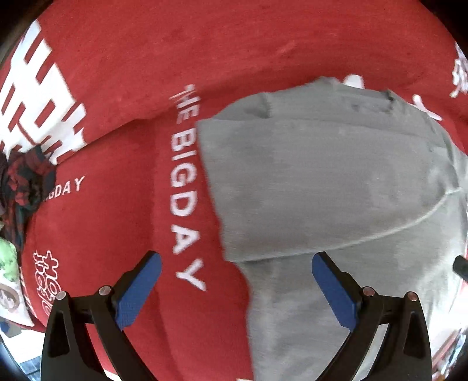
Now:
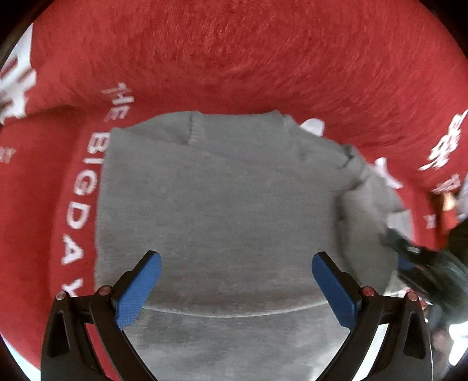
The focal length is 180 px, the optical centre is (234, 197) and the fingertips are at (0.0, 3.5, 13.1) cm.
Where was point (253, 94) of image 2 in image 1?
[299, 67]
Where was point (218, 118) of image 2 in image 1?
[281, 93]
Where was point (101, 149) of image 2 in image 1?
[188, 143]
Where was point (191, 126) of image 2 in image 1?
[265, 103]
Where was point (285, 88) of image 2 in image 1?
[322, 56]
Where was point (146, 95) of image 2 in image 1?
[211, 91]
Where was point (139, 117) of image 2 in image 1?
[213, 110]
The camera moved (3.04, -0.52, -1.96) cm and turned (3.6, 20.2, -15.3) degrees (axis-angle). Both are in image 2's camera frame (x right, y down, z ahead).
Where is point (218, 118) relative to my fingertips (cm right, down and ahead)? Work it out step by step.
Same point in image 1: (281, 93)
Lens distortion: too large to triangulate
Depth ≈ 18.2 cm
Right of the camera ≈ -1.8 cm
Down from the camera ≈ -8.6 cm
Offset = (right, down, depth) - fingertips = (-1.8, -8.6, 18.2) - (0.0, 3.5, 13.1) = (-1.8, -12.1, 5.1) cm
Would the fingertips close on that exact spot? no
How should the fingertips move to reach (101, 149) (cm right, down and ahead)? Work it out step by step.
Same point in image 1: (188, 143)
Lens distortion: too large to triangulate
Depth ≈ 14.6 cm
Right of the camera ≈ -14.0 cm
Down from the camera ≈ -5.1 cm
Offset = (right, down, depth) - fingertips = (-14.0, -5.1, 14.6) - (0.0, 3.5, 13.1) = (-14.0, -8.6, 1.5) cm
Would the fingertips close on that exact spot? no
